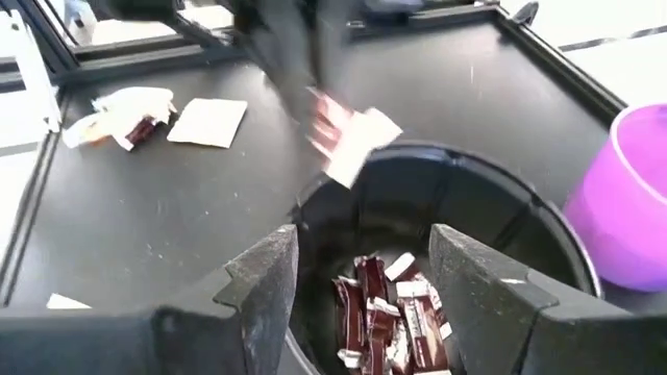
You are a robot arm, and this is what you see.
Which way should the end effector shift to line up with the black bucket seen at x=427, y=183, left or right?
right

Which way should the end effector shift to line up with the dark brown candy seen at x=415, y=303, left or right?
right

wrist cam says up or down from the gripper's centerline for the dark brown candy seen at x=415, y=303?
down

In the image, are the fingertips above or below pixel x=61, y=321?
above

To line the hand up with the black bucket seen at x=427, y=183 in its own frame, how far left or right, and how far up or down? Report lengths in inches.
right: 2.5 and down: 1.4

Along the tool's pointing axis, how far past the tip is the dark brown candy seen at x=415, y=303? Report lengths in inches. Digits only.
5.4

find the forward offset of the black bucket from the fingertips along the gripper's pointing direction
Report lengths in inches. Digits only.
5.9

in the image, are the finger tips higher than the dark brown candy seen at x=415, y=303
yes

